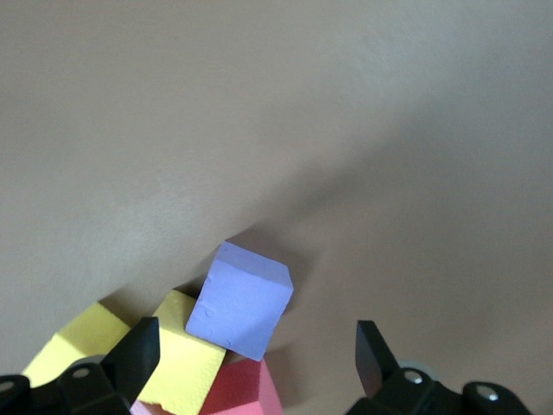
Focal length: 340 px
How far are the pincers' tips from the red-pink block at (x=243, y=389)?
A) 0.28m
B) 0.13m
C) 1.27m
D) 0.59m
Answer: B
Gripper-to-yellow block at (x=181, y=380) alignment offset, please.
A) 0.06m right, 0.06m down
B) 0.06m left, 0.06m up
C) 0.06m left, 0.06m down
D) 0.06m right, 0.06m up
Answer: C
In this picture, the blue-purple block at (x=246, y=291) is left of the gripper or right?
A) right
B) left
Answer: B
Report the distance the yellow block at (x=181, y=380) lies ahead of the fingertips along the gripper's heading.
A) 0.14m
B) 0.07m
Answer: B
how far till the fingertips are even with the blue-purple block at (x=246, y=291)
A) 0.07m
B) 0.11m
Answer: A
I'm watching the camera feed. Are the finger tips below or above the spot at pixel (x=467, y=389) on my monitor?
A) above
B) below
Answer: A
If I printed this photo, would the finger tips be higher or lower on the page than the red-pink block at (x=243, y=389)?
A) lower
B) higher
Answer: B
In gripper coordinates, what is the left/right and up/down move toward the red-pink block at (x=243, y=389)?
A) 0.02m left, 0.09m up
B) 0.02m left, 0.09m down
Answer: B
